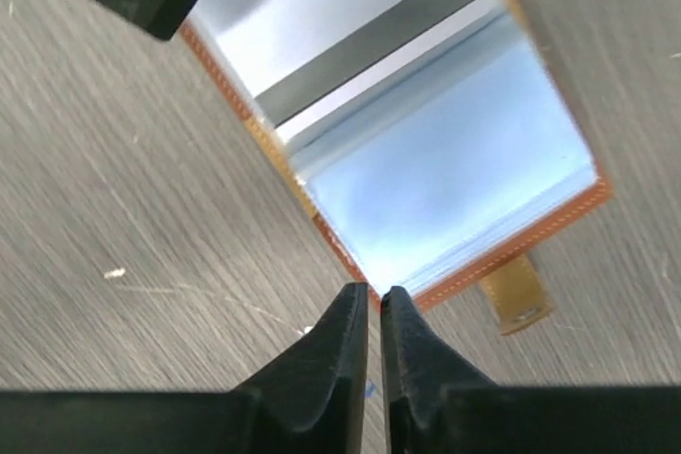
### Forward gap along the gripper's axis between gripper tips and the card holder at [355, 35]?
About 0.093 metres.

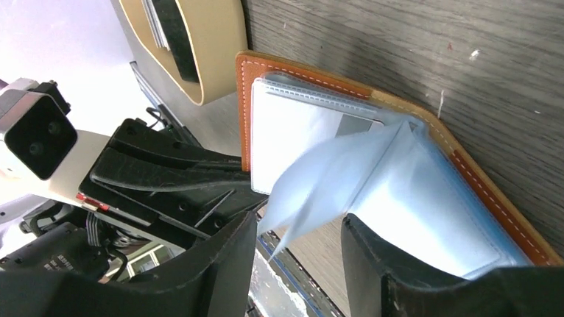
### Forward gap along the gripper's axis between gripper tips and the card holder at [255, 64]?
About 0.039 metres.

